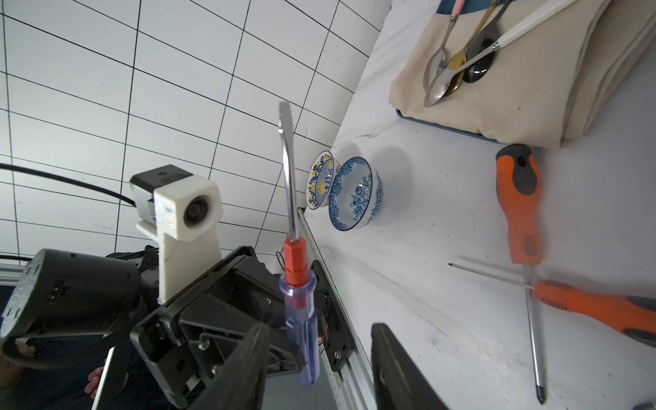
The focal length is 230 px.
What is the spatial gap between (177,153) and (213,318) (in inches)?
20.24

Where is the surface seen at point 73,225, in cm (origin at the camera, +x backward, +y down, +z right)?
(-53.7, 4.4, -57.6)

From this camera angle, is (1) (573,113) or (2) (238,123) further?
(2) (238,123)

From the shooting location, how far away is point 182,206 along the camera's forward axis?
121mm

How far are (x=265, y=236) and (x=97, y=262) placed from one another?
55.6 cm

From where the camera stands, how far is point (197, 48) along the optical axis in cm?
46.1

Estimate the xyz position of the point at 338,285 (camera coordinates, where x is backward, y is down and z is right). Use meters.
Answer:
(-0.452, 0.148, 0.037)

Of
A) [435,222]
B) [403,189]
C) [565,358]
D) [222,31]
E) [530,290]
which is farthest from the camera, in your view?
[222,31]

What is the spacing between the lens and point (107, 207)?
1.778ft

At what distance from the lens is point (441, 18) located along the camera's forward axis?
1.100 feet

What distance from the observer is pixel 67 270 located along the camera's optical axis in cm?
14.8

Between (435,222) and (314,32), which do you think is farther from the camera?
(314,32)

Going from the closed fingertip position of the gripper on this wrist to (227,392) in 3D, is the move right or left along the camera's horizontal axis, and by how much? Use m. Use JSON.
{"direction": "left", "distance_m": 0.025}

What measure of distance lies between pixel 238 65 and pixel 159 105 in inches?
7.22

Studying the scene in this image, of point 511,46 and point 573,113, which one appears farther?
point 511,46

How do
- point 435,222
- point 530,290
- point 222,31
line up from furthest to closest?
point 222,31 → point 435,222 → point 530,290

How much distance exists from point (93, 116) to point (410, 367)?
0.652 m

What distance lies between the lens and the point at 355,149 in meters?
0.513

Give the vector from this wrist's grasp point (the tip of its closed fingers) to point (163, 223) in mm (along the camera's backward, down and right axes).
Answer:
(-31, -41, -86)

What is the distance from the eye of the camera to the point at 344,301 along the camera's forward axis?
0.425m

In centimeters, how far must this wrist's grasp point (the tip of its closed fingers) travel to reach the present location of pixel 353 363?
33.7

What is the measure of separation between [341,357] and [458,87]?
41.6 cm

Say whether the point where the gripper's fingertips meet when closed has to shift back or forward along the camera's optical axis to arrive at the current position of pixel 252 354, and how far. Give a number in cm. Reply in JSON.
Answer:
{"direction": "back", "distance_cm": 2.0}

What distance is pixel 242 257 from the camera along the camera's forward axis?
0.180 metres

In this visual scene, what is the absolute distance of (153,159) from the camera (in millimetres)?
524

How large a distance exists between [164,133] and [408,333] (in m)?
0.587

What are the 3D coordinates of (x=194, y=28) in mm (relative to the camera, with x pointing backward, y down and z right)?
(-445, -321, -243)
